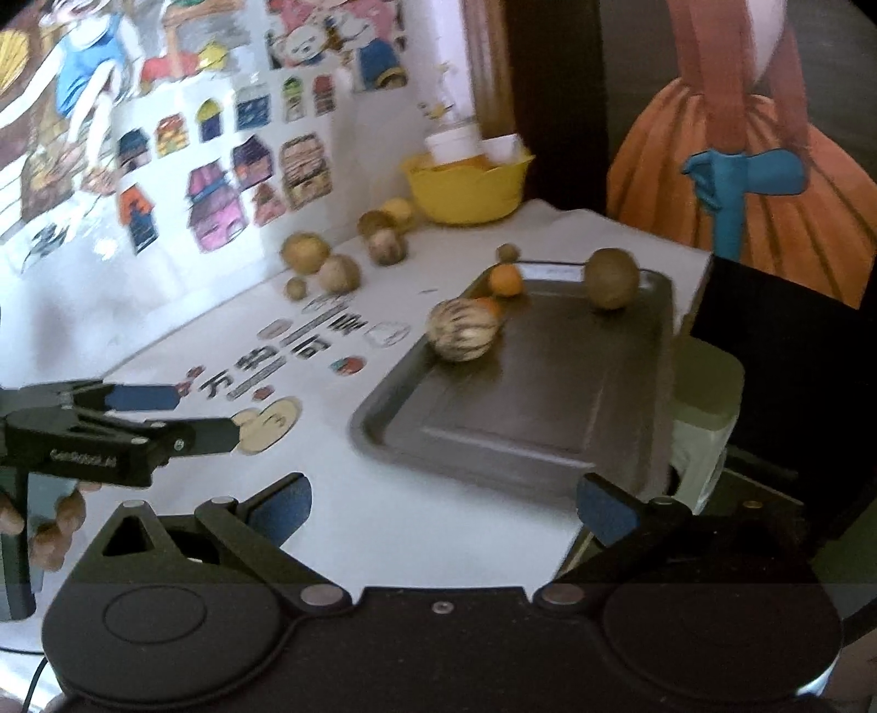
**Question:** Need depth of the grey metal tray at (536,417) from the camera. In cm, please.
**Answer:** 27.3 cm.

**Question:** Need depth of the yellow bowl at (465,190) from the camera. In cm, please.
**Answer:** 53.0 cm.

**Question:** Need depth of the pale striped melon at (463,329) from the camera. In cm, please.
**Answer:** 30.4 cm.

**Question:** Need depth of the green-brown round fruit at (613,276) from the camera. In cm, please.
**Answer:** 33.3 cm.

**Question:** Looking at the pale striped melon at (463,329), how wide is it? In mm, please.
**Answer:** I'd put it at 58 mm.

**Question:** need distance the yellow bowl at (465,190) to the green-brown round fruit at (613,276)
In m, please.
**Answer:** Straight line: 0.288 m.

